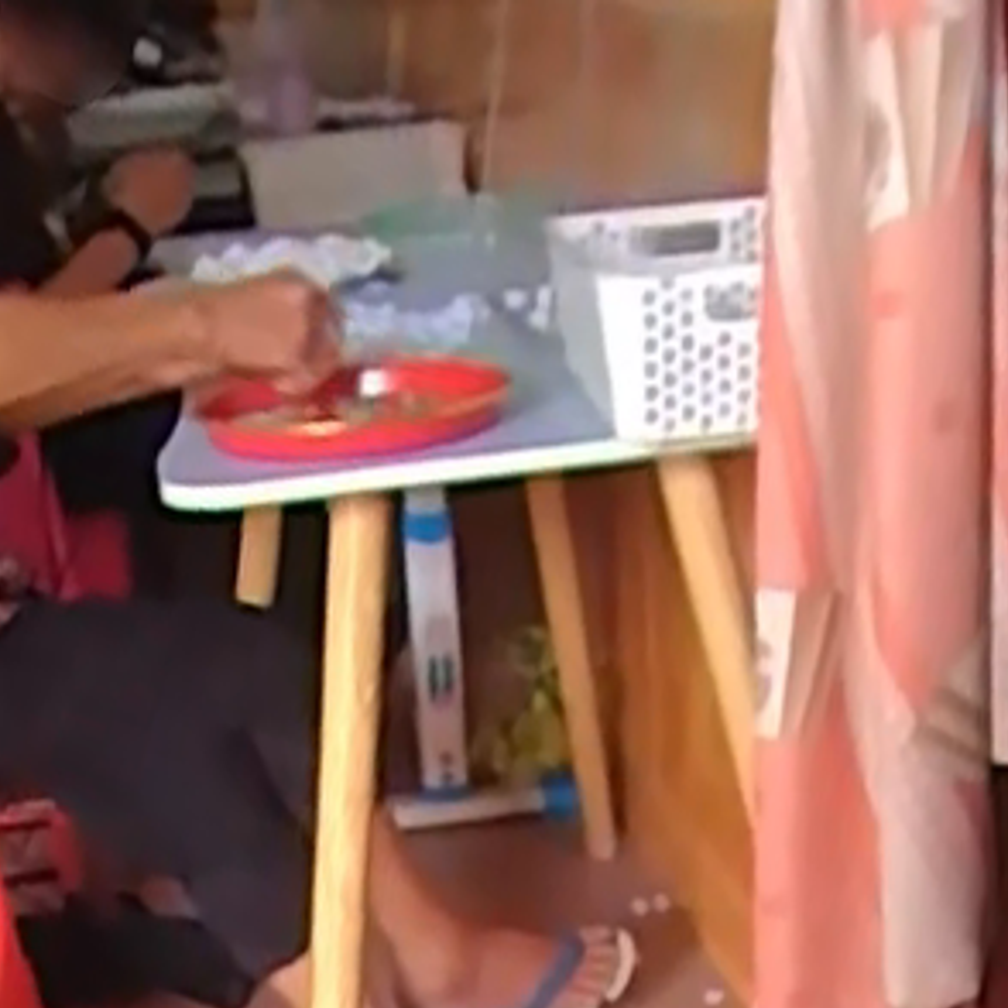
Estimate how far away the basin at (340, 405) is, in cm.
137.5
